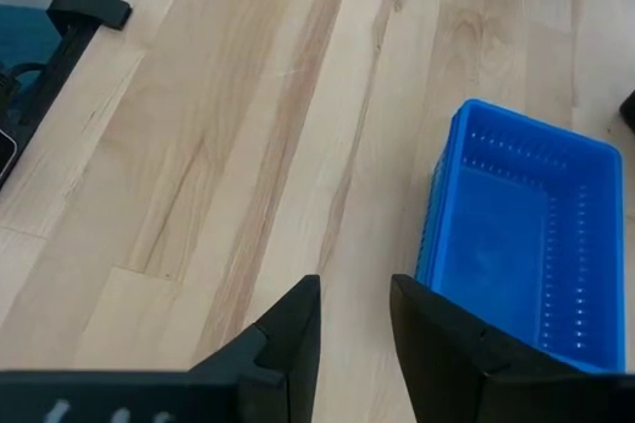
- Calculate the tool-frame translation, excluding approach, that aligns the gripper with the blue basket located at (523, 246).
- right: 0.147m, down: 0.068m
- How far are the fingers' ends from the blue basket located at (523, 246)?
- 0.242m
